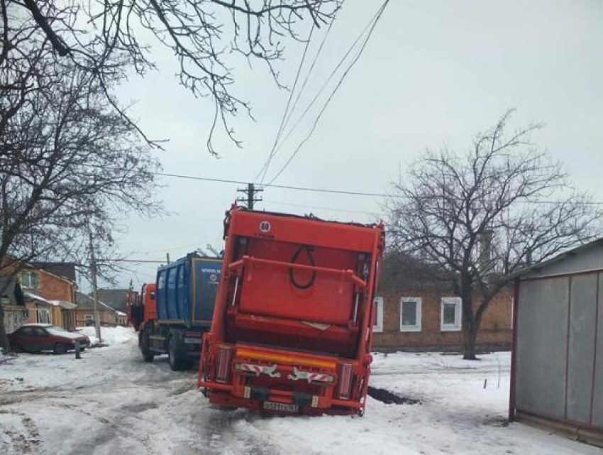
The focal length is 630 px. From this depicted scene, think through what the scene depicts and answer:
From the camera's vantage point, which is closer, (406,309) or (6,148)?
(6,148)

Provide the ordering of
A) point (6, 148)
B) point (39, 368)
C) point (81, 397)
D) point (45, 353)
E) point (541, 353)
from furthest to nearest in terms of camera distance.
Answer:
point (45, 353) → point (39, 368) → point (81, 397) → point (541, 353) → point (6, 148)

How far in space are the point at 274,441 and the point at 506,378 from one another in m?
11.5

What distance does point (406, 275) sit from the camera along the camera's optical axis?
24.4m

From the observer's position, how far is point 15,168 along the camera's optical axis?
10.5 m

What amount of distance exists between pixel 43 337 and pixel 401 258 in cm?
1812

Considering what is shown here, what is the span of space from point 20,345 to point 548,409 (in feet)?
89.3

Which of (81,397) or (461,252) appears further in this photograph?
(461,252)

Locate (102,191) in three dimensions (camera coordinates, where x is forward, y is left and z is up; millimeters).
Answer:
(22047, 6975, 1268)

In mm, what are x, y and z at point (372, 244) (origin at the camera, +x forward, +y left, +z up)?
(9875, -1119, -267)

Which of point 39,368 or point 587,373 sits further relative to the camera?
point 39,368

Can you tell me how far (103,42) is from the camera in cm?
635

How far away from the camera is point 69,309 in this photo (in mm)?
61688

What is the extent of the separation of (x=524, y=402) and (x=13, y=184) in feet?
55.9

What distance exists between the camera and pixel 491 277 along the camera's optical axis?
24.2m

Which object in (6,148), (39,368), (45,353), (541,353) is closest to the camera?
(6,148)

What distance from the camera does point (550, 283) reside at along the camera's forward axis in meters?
10.1

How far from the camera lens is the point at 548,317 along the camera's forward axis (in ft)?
33.2

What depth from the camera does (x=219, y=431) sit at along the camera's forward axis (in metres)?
9.20

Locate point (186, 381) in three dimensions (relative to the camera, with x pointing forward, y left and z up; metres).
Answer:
(16.11, 2.95, -3.94)

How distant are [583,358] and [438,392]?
19.5 feet

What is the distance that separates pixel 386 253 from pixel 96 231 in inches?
424

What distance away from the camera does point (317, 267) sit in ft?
32.0
